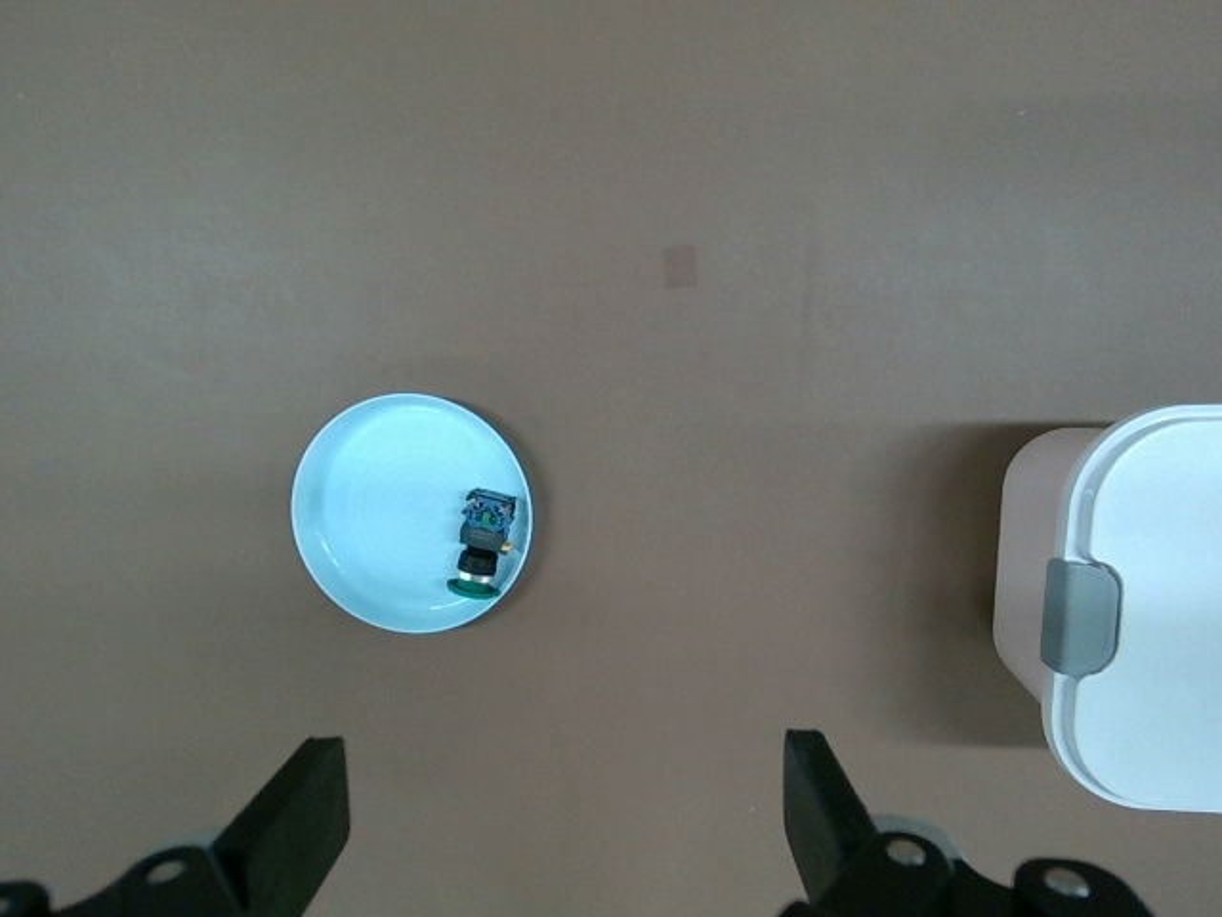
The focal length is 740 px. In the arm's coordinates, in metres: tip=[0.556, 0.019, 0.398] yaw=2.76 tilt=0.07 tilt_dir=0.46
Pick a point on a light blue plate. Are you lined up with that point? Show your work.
Light blue plate: at (388, 472)
Going straight down, the gripper lands at: (629, 473)
Error right in the image ~ -0.186 m
Error up in the image ~ 0.002 m
Image right, in the arm's axes = (cos(yaw), sin(yaw)) = (cos(2.76), sin(2.76)) = (-0.928, 0.372)
Image up, in the arm's axes = (-sin(yaw), cos(yaw)) = (-0.372, -0.928)
Move = error right * image right + error up * image up = -0.186 * (-0.928, 0.372) + 0.002 * (-0.372, -0.928) = (0.172, -0.071) m
Goal = tip + move = (0.556, 0.019) + (0.172, -0.071) = (0.728, -0.052) m
Length of the move = sqrt(0.172**2 + (-0.071)**2) = 0.186 m
Lined up (within 0.02 m)? 0.186 >= 0.02, so no
